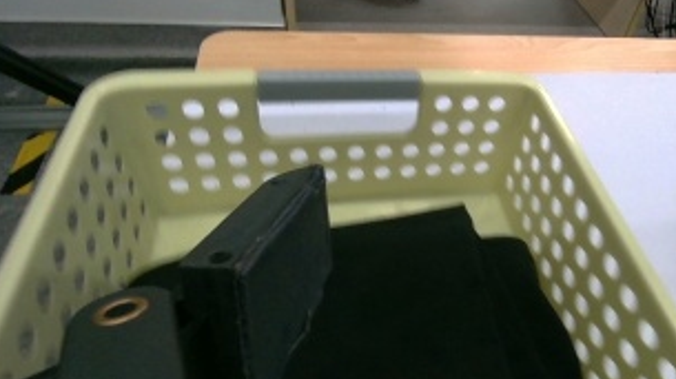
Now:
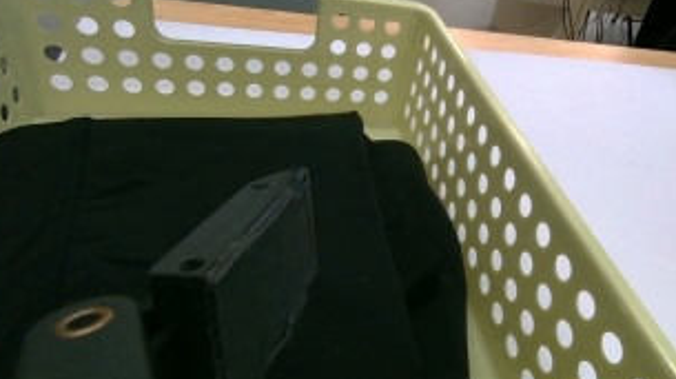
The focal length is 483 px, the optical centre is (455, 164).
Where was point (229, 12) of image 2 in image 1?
[312, 43]
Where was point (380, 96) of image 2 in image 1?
[480, 166]
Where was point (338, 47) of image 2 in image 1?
[439, 127]
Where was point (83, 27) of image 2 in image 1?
[196, 137]
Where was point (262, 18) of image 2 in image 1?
[344, 48]
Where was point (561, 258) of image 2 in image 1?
out of view
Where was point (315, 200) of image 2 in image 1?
[435, 329]
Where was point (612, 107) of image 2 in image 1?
out of view
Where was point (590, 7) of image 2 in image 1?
out of view
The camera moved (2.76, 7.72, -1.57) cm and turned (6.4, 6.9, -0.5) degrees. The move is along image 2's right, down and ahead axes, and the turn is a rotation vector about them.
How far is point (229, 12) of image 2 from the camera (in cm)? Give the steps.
In image 1: (312, 43)
Lens distortion: small
Corrected for the turn = (312, 43) rotated by (-6.4, -6.9, 0.5) degrees = (251, 94)
Shift in y = 94 - 12 = 82 px
Pixels from centre = 94 - 164 = -70 px
Depth = (focal length * move down - pixels from centre * move ahead) / shift = (483 * 7.72 - (-70) * (-1.57)) / 82 = (3728.76 - 109.9) / 82 = 3618.86 / 82 = 44.1 cm
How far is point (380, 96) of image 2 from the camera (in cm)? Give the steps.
In image 1: (480, 166)
Lens distortion: small
Corrected for the turn = (480, 166) rotated by (-6.4, -6.9, 0.5) degrees = (421, 220)
Shift in y = 220 - 96 = 124 px
Pixels from centre = 220 - 164 = 56 px
Depth = (focal length * move down - pixels from centre * move ahead) / shift = (483 * 7.72 - 56 * (-1.57)) / 124 = (3728.76 - (-87.92)) / 124 = 3816.68 / 124 = 30.8 cm
